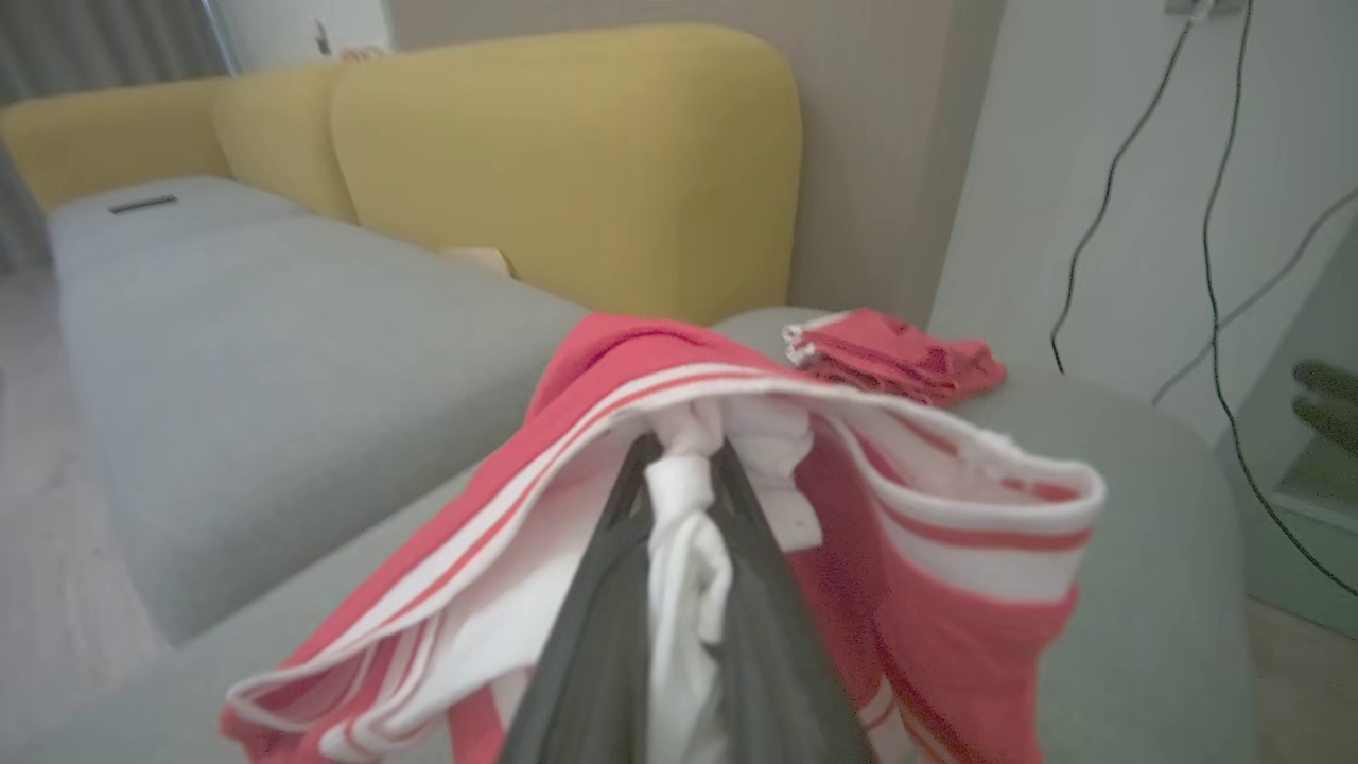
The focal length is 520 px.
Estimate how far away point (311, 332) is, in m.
0.636
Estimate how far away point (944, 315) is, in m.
1.013
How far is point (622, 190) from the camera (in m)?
0.679
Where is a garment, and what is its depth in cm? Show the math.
Pixel: (860, 348)
Endpoints: (783, 330), (1002, 381)
Span in pixels = √((1002 - 783)² + (381 - 330)²) = 225 px
Actual span ≈ 21.0 cm
Depth = focal length × actual span / span in pixels = 520 × 21.0 / 225 = 48.5 cm
